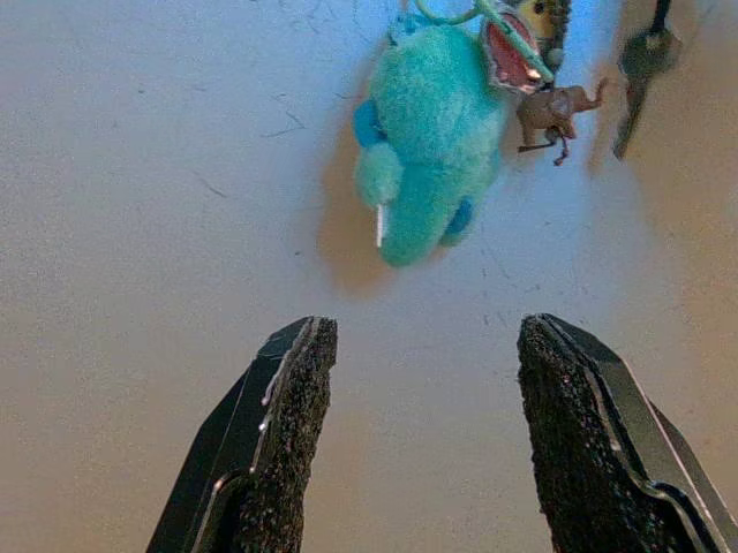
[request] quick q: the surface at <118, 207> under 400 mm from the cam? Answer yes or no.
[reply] yes
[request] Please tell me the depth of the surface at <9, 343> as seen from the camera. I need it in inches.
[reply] ~9.4 in
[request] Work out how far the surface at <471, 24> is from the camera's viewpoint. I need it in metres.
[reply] ~0.162 m
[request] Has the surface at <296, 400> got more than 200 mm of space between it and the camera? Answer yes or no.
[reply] no
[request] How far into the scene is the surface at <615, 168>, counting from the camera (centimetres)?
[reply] ~20.3 cm
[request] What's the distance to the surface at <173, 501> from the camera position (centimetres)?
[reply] ~6.6 cm
